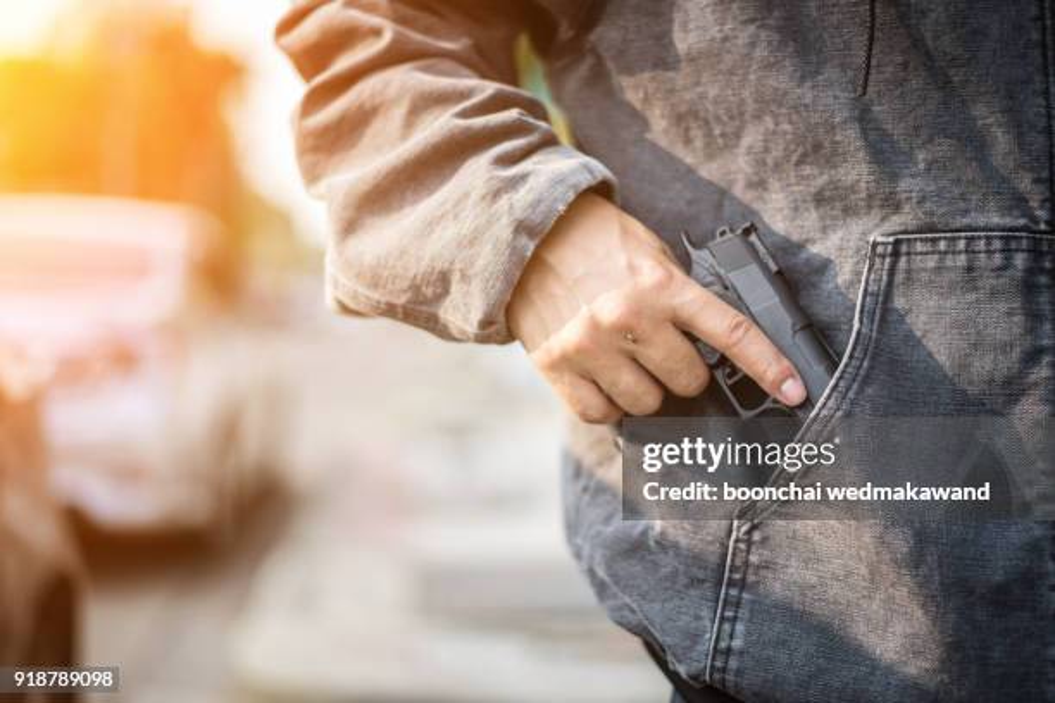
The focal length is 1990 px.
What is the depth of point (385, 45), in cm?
128.9
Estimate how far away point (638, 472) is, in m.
1.264
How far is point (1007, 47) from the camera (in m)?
1.160
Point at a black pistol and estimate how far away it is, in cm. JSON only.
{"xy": [767, 311], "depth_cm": 121.2}
